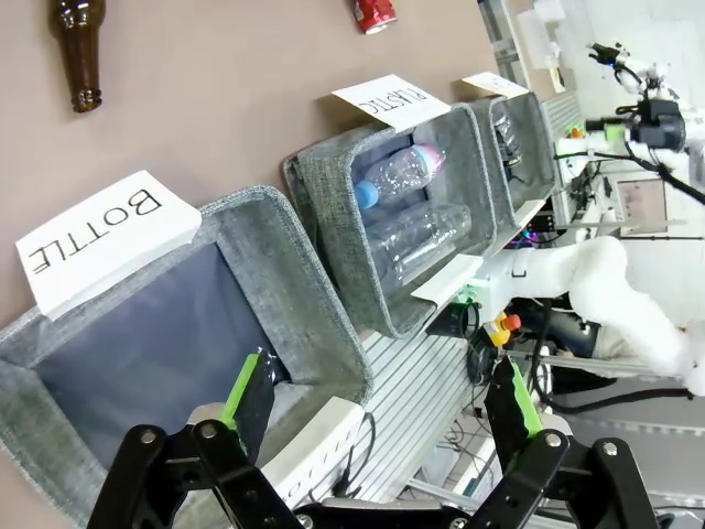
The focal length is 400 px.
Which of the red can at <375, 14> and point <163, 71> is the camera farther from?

the red can at <375, 14>

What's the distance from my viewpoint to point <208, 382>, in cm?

approximately 36.1 cm

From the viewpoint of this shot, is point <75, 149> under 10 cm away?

no

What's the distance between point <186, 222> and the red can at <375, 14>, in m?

approximately 0.406 m

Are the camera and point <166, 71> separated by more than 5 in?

yes

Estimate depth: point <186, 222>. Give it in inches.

approximately 10.0 in

